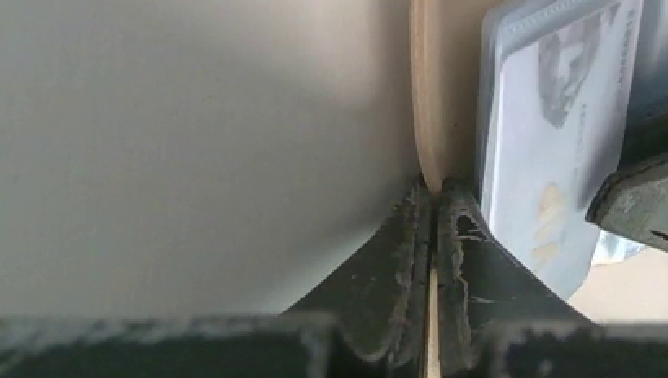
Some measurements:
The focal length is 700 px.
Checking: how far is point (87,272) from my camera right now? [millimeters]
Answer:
Around 107 millimeters.
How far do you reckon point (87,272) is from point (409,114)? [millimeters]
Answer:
Roughly 69 millimeters.
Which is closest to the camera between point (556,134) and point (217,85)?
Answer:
Closer: point (217,85)
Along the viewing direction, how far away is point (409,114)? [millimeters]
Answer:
Maybe 145 millimeters.
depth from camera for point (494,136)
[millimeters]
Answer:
Its depth is about 132 millimeters.
